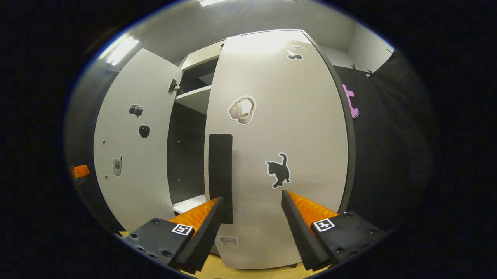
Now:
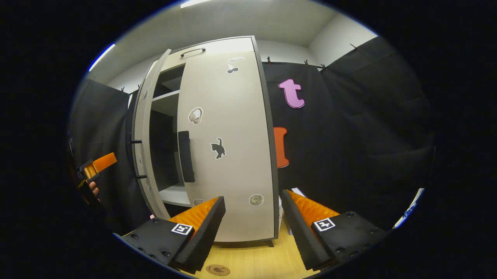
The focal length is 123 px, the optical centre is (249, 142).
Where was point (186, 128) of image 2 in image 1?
[226, 129]
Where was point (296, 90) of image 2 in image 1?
[350, 98]
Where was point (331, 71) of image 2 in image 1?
[379, 77]
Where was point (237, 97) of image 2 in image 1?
[305, 91]
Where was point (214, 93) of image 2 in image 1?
[270, 83]
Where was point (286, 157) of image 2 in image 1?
hidden
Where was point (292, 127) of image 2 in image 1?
hidden
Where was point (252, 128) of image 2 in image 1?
[329, 140]
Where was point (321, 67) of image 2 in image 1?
[368, 73]
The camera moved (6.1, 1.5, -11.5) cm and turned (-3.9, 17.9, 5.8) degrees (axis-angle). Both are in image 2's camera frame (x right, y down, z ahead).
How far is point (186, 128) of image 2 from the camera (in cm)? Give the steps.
Same point in image 1: (226, 129)
Lens distortion: too large to triangulate
Depth ≈ 30.4 cm
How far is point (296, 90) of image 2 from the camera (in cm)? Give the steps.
Same point in image 1: (350, 98)
Lens distortion: too large to triangulate
Depth ≈ 79.6 cm
